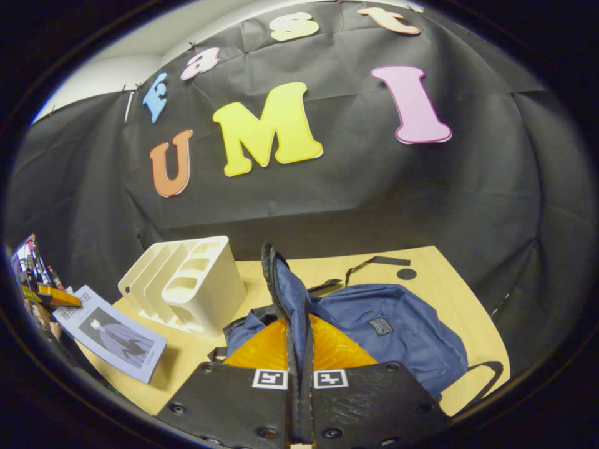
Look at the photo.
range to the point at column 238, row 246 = 72.9 centimetres
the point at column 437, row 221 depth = 50.7 centimetres
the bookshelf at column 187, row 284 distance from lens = 38.5 centimetres
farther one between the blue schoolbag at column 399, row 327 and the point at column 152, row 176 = the point at column 152, row 176
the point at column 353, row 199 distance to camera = 54.5 centimetres
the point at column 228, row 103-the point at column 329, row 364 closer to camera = the point at column 329, row 364
